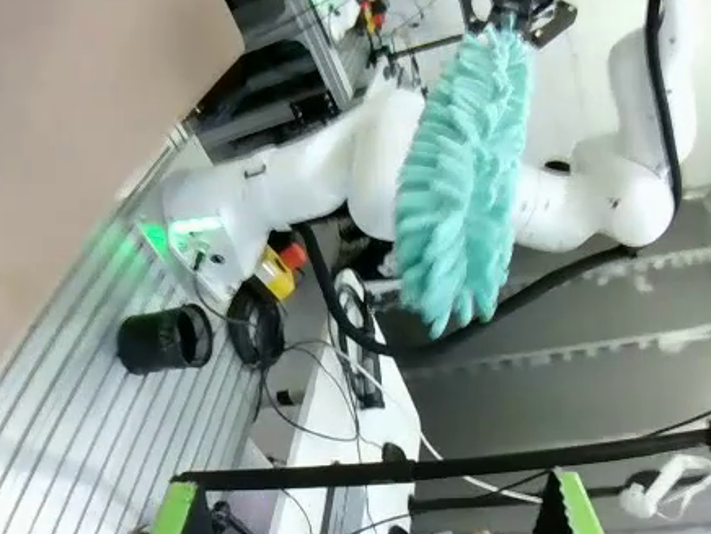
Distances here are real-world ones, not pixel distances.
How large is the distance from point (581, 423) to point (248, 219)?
2.260 meters

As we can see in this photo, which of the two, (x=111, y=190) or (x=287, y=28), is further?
(x=287, y=28)

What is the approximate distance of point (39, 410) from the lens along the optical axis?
568 millimetres

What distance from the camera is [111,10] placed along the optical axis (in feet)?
1.920

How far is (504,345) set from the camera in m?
2.986

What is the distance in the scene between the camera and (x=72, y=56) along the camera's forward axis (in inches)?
20.42

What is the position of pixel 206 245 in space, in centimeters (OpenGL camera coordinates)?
(-21.6, 3.3, -83.9)

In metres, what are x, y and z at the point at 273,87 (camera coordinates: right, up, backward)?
(-0.282, 0.636, -2.006)

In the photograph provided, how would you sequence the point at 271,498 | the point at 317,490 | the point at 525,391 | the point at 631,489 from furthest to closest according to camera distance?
the point at 525,391 > the point at 631,489 > the point at 317,490 > the point at 271,498

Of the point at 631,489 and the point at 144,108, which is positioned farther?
the point at 631,489

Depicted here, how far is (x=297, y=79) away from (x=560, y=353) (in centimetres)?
184.0

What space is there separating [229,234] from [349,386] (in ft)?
1.387

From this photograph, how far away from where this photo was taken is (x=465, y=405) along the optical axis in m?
2.863

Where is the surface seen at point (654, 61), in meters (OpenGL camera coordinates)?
(0.355, 0.249, -0.612)

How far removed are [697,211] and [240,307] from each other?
11.032 ft

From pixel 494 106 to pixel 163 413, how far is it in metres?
0.588

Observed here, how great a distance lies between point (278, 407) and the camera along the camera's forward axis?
3.169 ft

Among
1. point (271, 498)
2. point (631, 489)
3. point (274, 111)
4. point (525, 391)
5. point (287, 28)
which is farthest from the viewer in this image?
point (525, 391)

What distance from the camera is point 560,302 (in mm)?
3044

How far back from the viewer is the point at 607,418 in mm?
2517

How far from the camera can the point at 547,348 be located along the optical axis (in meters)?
2.880

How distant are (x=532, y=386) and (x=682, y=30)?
242.2 cm

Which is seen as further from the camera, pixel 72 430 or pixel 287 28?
pixel 287 28
